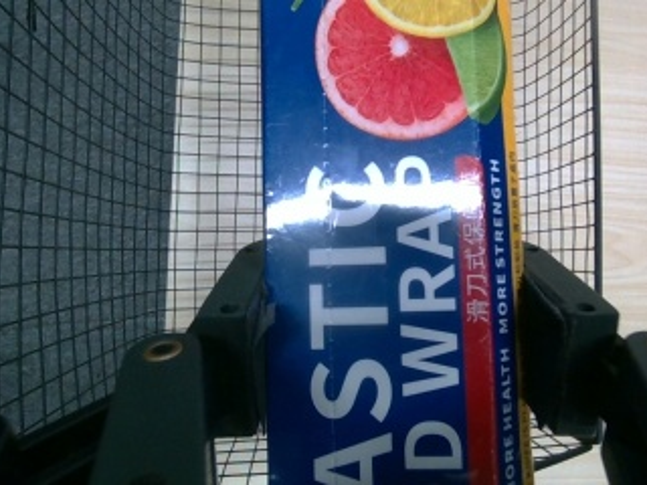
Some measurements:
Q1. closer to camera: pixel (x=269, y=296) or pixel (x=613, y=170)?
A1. Pixel (x=269, y=296)

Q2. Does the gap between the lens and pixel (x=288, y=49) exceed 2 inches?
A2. Yes

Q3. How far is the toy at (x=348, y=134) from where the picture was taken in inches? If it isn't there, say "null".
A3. null

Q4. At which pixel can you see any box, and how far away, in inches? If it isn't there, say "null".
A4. (x=393, y=304), 3.1 inches

